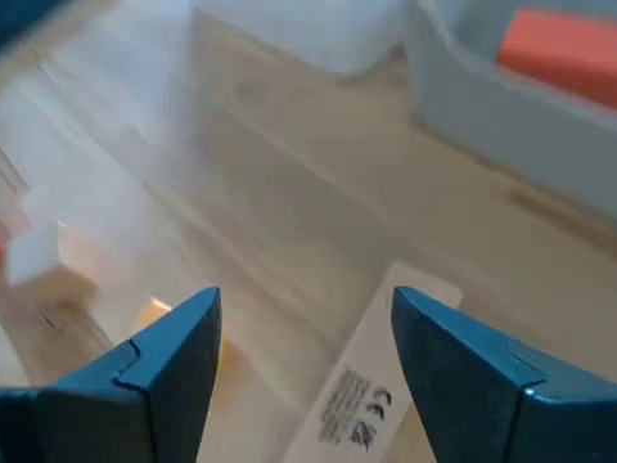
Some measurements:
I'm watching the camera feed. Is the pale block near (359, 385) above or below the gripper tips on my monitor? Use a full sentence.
In the image, the pale block near (359, 385) is below the gripper tips.
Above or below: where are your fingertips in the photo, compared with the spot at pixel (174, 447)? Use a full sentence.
The fingertips appear above the spot at pixel (174, 447) in the photo.
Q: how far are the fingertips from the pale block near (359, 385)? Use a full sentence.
The pale block near (359, 385) lies roughly 84 mm from the fingertips.
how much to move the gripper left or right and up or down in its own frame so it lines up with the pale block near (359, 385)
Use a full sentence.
In gripper coordinates, pointing the fingers straight at the pale block near (359, 385) calls for a shift of 26 mm right and 65 mm down.
